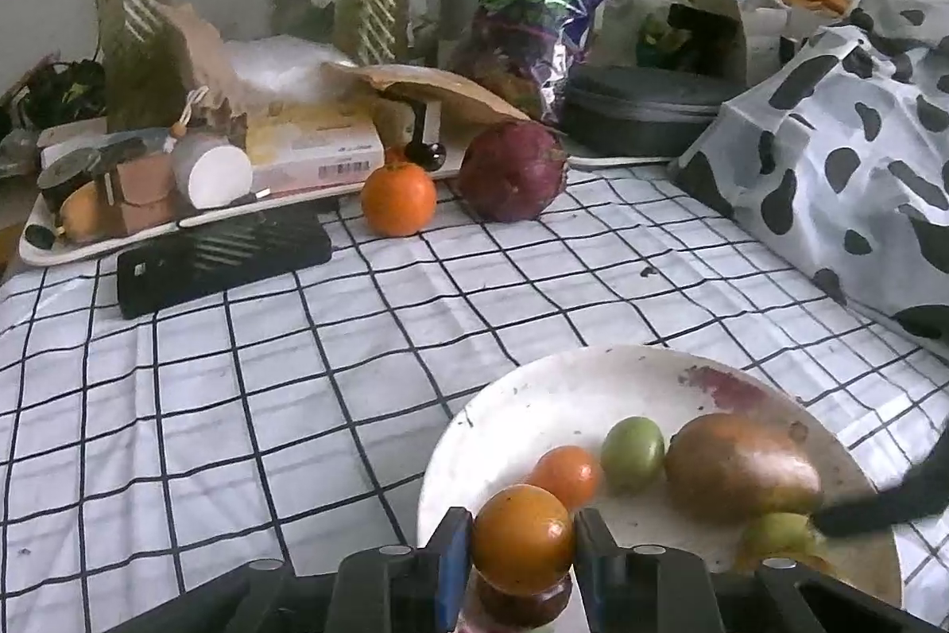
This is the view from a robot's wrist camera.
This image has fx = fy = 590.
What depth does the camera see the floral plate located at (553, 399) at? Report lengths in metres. 0.272 m
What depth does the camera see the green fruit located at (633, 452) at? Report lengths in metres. 0.243 m
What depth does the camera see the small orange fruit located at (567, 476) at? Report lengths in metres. 0.232 m
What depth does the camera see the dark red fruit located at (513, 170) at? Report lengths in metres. 0.385 m
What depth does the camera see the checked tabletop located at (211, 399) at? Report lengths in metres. 0.268 m
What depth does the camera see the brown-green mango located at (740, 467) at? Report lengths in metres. 0.226 m
